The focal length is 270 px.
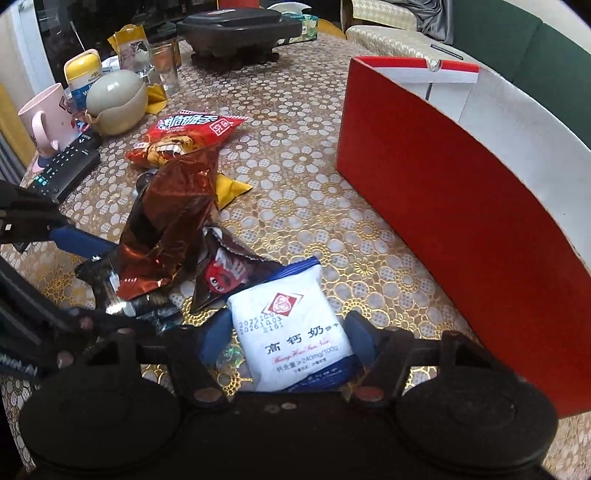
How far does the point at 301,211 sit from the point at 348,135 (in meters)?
0.07

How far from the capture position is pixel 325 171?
0.790ft

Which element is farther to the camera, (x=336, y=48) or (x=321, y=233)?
(x=336, y=48)

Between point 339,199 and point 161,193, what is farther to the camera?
point 339,199

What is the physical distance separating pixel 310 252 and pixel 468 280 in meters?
0.11

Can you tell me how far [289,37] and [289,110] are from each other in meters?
0.16

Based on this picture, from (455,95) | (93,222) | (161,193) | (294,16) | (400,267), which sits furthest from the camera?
(294,16)

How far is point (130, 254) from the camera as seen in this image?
13.2 centimetres

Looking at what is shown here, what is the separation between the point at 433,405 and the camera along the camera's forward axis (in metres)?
0.05

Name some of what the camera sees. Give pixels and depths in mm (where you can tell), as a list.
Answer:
- pink mug (44,118)
- dark stand (236,33): 290 mm
- round beige container (114,101): 242 mm
- glass (166,62)
- brown candy bag (229,277): 152 mm
- white milk-tablet packet (295,332): 144 mm

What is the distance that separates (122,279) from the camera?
0.456ft

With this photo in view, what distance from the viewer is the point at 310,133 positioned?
27.6cm

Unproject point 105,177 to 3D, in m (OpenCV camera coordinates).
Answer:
(-0.201, -0.081, 0.243)

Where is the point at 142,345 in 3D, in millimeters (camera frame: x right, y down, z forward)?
(-49, 31, 79)

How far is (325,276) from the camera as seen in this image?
18.2 centimetres

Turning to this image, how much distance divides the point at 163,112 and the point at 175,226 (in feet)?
0.95

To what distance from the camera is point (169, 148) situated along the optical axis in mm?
211

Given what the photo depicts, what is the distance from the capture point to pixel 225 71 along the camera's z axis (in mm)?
398
